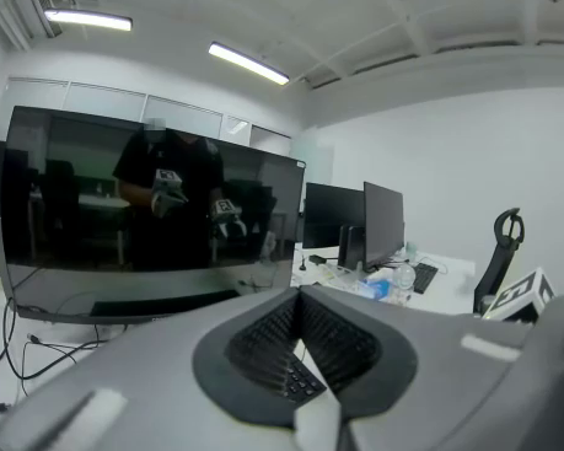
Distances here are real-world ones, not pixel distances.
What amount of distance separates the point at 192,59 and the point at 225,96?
0.77 meters

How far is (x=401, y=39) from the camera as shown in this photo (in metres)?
1.49

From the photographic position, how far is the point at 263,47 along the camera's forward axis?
2.14 meters

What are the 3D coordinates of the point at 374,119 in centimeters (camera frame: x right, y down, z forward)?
(134.5, -151.4, 222.6)

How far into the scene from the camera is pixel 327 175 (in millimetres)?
2946

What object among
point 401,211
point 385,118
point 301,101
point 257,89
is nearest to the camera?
point 401,211

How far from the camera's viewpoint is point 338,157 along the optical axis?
2.76 m

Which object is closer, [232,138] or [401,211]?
[401,211]

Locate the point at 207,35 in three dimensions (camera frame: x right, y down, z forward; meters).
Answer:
(-1.227, -2.883, 1.865)

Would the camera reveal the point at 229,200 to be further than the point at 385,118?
No

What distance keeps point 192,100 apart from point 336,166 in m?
2.42

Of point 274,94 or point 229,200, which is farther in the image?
point 274,94

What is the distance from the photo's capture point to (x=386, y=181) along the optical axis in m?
2.17

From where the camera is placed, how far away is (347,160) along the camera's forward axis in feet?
8.64

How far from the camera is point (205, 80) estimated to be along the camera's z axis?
7.009ft

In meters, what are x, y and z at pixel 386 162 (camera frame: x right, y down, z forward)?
(1.391, -0.807, 2.145)

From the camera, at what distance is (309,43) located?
1.87m

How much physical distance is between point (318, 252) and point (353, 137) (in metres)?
2.18

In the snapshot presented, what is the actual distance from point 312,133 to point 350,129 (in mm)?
617

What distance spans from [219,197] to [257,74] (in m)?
3.36

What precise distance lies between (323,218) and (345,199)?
0.22 meters

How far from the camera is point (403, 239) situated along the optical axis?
1130 mm

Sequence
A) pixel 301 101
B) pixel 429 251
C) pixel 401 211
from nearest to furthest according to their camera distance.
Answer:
pixel 401 211
pixel 429 251
pixel 301 101
